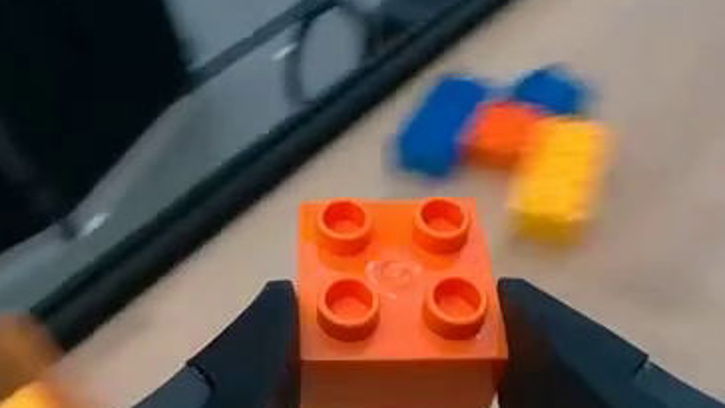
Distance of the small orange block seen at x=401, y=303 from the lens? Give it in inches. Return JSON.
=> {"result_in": 4.0}
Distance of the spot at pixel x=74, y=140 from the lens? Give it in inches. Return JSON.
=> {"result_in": 53.6}
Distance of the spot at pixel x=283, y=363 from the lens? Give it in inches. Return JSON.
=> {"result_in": 3.1}
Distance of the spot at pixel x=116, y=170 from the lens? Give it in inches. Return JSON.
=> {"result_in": 60.0}
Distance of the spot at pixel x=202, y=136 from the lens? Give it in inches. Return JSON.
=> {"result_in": 62.3}
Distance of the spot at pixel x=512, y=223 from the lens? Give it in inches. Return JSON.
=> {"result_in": 12.3}
